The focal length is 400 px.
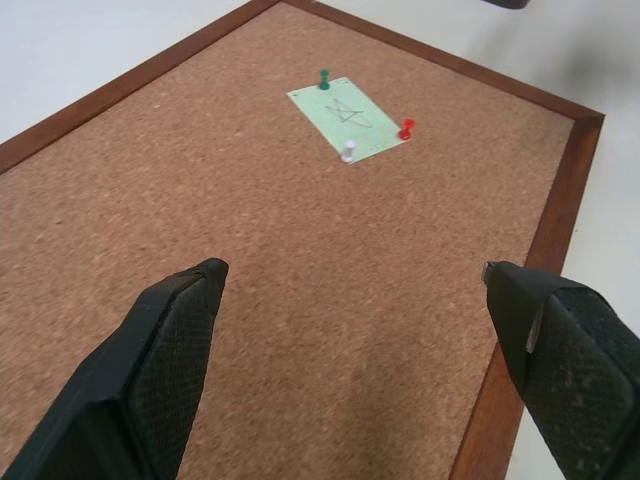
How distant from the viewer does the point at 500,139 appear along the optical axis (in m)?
0.27

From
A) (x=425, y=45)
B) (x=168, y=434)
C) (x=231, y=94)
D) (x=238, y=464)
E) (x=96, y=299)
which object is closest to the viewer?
(x=168, y=434)

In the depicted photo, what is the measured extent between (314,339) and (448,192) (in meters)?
0.12

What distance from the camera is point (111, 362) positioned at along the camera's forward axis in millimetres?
62

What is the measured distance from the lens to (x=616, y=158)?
0.27 meters

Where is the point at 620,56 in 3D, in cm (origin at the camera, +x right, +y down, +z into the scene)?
(28.1, -17.3, 36.1)

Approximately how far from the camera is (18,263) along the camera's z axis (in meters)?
0.18

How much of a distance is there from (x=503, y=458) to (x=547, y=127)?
0.748 ft

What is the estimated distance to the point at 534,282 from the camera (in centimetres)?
8.1

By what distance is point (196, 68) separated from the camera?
0.915ft

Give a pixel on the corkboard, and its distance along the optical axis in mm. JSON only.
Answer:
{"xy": [249, 260], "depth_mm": 194}

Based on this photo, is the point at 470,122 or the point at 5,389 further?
the point at 470,122

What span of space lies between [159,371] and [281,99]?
0.767 feet

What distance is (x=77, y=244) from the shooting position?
19.0 cm

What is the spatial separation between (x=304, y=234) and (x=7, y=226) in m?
0.15

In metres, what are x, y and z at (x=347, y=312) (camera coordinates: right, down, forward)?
(0.013, 0.033, 0.183)

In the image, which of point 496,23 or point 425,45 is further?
point 496,23

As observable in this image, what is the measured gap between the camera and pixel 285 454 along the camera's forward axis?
147 mm
